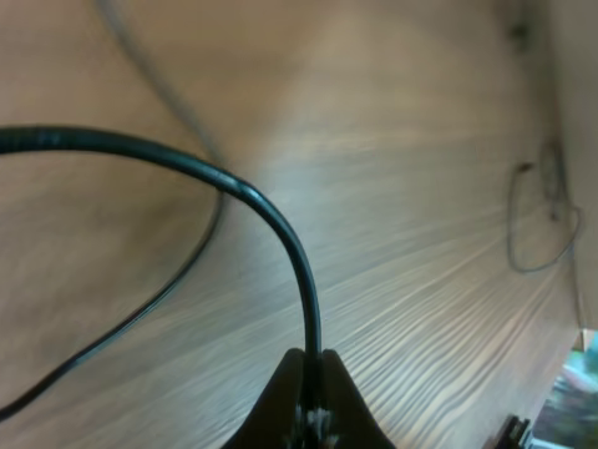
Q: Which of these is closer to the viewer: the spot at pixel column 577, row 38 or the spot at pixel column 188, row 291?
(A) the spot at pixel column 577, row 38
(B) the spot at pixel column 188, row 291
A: B
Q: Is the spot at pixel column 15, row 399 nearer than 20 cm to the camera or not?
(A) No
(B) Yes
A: B
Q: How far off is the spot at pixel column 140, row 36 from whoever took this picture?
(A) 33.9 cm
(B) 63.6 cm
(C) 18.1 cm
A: C
